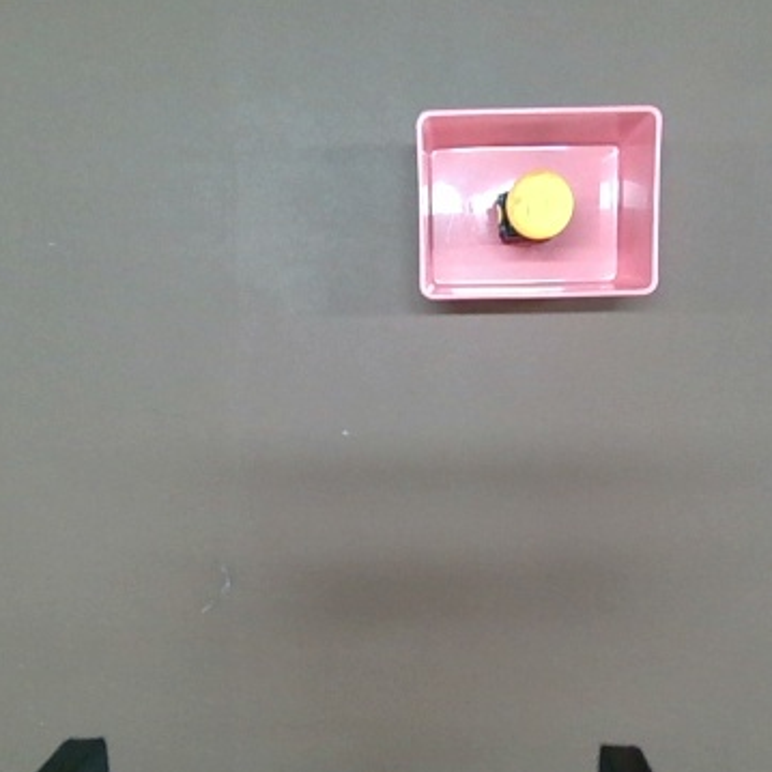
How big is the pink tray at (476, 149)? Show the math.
True size ~ 15.5 cm
Edge pixels: (420, 206), (659, 200)
Size in pixels = sqrt((659 - 420)**2 + (206 - 200)**2) = 239 px
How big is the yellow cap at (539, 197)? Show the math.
True size ~ 3.9 cm
Edge pixels: (539, 170), (539, 239)
Size in pixels = 239 - 170 = 69 px
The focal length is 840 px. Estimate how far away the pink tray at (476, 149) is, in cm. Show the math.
Distance = focal length * true size / size in pixels = 840 * 15.5 / 239 = 54.5 cm
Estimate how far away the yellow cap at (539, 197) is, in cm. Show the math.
Distance = focal length * true size / size in pixels = 840 * 3.9 / 69 = 47.5 cm
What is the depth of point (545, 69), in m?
0.545
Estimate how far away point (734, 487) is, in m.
0.598
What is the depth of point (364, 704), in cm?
62.6
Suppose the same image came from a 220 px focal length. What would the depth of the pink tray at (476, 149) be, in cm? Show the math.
Distance = focal length * true size / size in pixels = 220 * 15.5 / 239 = 14.3 cm
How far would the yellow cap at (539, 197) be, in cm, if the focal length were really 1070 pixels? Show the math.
Distance = focal length * true size / size in pixels = 1070 * 3.9 / 69 = 60.5 cm
